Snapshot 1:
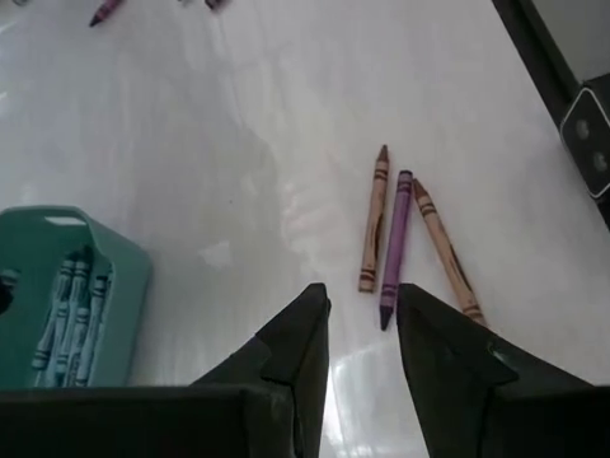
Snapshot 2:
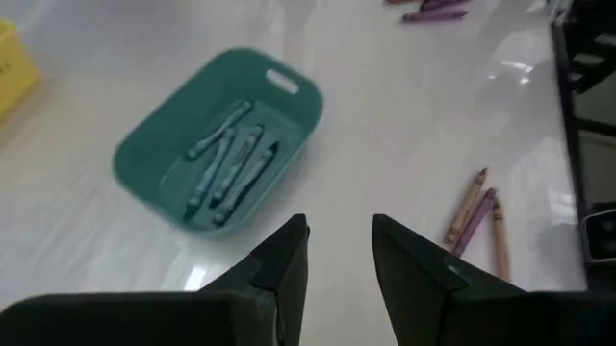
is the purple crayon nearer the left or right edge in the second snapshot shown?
right
